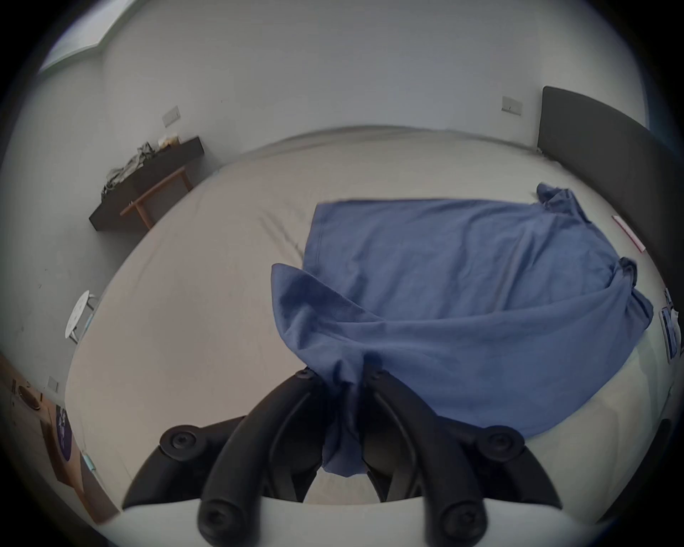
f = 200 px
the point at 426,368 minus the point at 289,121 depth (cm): -77.8
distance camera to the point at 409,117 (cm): 85.7
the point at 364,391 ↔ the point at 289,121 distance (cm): 127.6
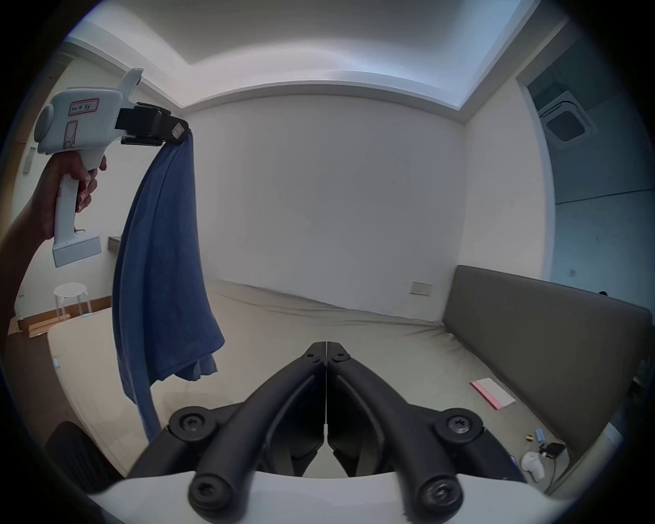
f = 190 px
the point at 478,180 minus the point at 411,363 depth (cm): 34.8
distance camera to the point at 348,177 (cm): 140.8
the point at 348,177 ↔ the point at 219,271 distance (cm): 136.9
